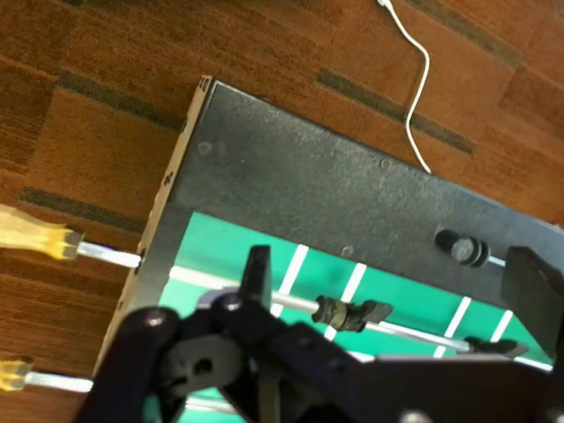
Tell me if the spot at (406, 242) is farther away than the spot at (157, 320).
Yep
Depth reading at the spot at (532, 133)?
161.7 centimeters
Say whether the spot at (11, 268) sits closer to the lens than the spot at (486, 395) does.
Nope
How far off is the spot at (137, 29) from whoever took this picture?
117.8 centimeters
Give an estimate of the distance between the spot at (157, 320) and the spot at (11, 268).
141.9 centimeters
